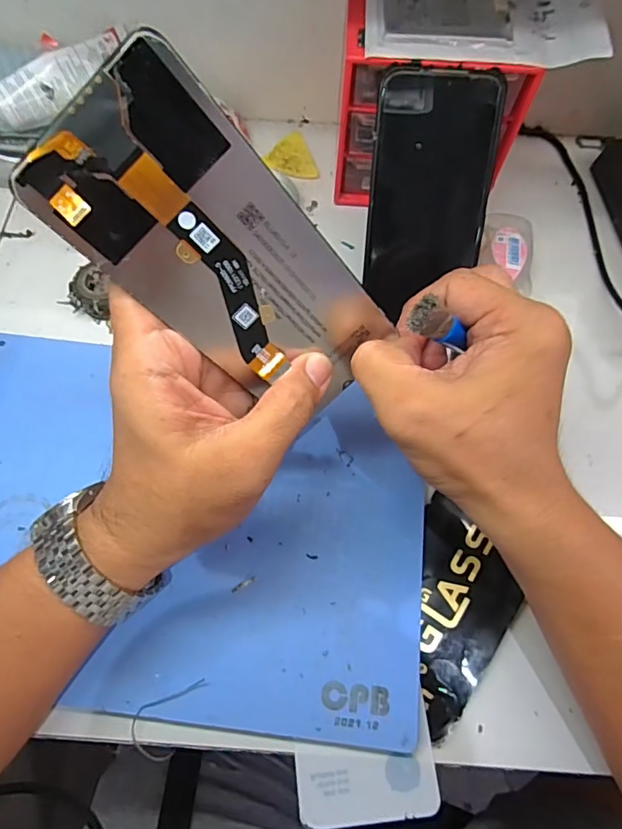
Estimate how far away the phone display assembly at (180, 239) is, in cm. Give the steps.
Opposite edges: (54, 119), (352, 380)
Actual size parallel to the image plane ≈ 16.2 cm
Apparent size = √((352 − 54)² + (380 − 119)²) = 396 px
Focal length ≈ 500 px
Distance from the camera = focal length × actual size ÷ apparent size = 500 × 16.2 ÷ 396 = 20.5 cm
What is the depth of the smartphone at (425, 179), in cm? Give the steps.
Opposite edges: (418, 67), (394, 322)
Actual size parallel to the image plane ≈ 16.8 cm
Apparent size = √((418 − 394)² + (322 − 67)²) = 256 px
Distance from the camera = focal length × actual size ÷ apparent size = 500 × 16.8 ÷ 256 = 32.8 cm
